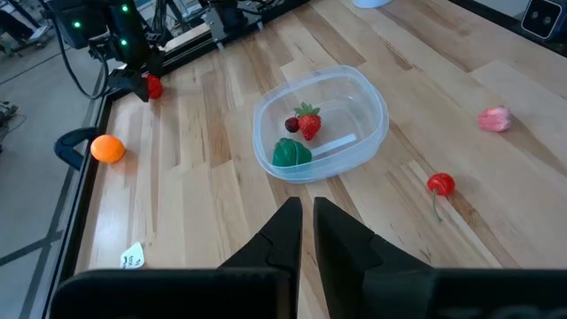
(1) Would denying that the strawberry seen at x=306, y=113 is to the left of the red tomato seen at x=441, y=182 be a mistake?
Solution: yes
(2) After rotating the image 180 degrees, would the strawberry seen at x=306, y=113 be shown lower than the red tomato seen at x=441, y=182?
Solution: yes
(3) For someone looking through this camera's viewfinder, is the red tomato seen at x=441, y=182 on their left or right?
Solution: right
